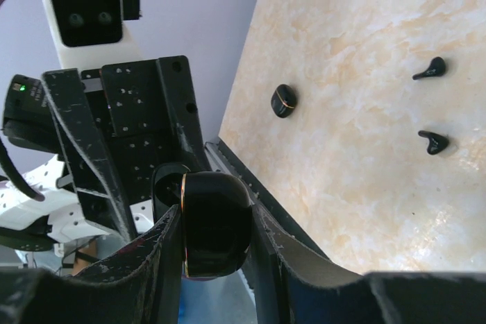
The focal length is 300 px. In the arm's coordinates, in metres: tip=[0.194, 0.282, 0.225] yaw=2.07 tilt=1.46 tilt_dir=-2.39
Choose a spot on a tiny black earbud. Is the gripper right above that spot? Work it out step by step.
Tiny black earbud: at (436, 69)
Going straight down, the gripper lands at: (467, 243)
Error right in the image ≈ 0.028 m (as if seen from straight overhead; perspective puts the point's pixel left of the landing spot)
Error up in the image ≈ 0.147 m
Image right, in the arm's axes = (cos(yaw), sin(yaw)) = (cos(2.07), sin(2.07)) = (-0.479, 0.878)
Image up, in the arm's axes = (-sin(yaw), cos(yaw)) = (-0.878, -0.479)
Move = error right × image right + error up × image up = 0.028 × (-0.479, 0.878) + 0.147 × (-0.878, -0.479) = (-0.142, -0.046) m
New position = tip + move = (0.194, 0.282) + (-0.142, -0.046) = (0.052, 0.236) m
Distance to move = √((-0.142)² + (-0.046)²) = 0.149 m
Lined up (within 0.02 m)? 0.149 ≥ 0.02, so no
